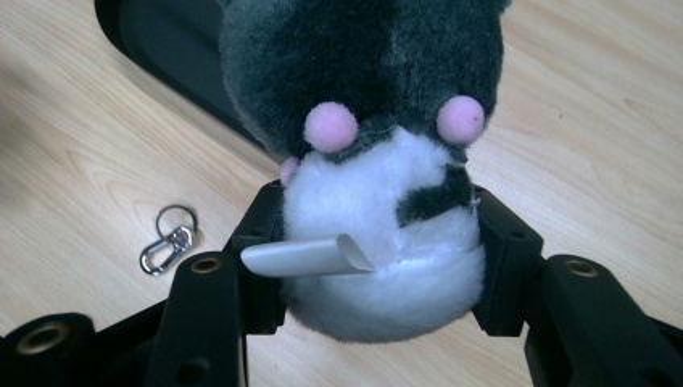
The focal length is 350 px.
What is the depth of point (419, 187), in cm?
6.3
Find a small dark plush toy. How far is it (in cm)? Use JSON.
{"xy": [361, 76], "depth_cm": 6.1}
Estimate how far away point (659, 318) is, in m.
0.249
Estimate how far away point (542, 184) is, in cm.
26.8
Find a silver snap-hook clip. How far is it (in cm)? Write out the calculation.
Position in the image: (179, 237)
Endpoints: (155, 275), (185, 207)
Span in the image = √((185 − 155)² + (275 − 207)²) = 74 px
True span ≈ 5.5 cm
Distance from the camera = focal length × true span ÷ span in the image = 350 × 5.5 ÷ 74 = 26.0 cm
